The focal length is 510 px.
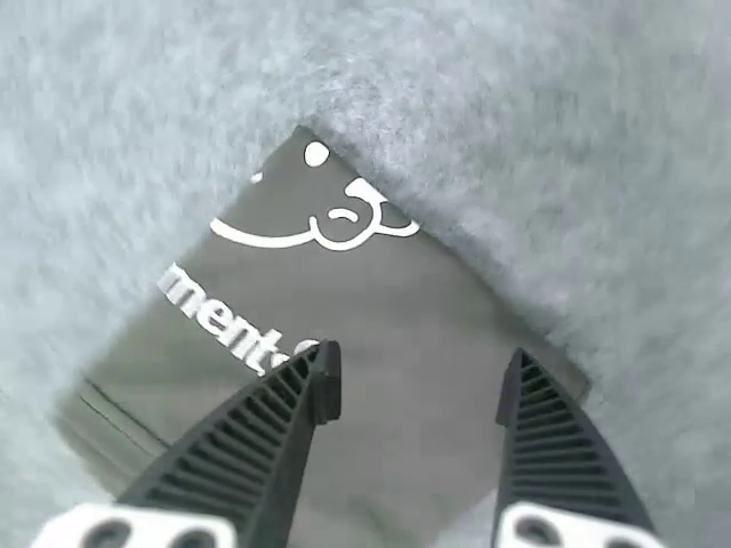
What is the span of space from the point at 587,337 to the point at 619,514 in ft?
0.48

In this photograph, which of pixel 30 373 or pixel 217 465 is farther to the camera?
pixel 30 373

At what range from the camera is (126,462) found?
9.37 inches

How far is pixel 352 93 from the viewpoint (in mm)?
222

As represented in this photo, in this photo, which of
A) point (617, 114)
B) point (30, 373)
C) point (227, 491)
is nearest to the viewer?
point (227, 491)

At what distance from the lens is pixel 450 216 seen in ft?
0.72

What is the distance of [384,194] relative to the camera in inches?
8.75

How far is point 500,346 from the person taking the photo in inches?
8.62

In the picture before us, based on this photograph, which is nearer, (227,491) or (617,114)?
(227,491)

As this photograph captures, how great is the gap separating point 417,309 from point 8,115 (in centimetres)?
20.8

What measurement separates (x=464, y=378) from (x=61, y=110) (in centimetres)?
21.7

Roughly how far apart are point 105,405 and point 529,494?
0.22 metres

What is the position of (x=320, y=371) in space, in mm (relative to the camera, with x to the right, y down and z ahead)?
(-13, 23, 121)

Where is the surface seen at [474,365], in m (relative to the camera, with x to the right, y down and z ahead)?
(0.042, 0.039, 0.220)

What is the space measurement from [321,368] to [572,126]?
0.15 m

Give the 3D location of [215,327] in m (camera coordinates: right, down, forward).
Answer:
(-0.073, 0.024, 0.232)

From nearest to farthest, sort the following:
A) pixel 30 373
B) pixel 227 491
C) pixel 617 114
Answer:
1. pixel 227 491
2. pixel 617 114
3. pixel 30 373

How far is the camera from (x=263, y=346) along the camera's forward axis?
0.23 m

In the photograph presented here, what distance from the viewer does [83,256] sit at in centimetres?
23.6

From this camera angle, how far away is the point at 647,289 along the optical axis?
0.21 m

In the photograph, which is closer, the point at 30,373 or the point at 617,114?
the point at 617,114

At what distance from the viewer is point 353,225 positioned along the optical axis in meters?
0.22

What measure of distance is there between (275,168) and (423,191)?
0.07 metres
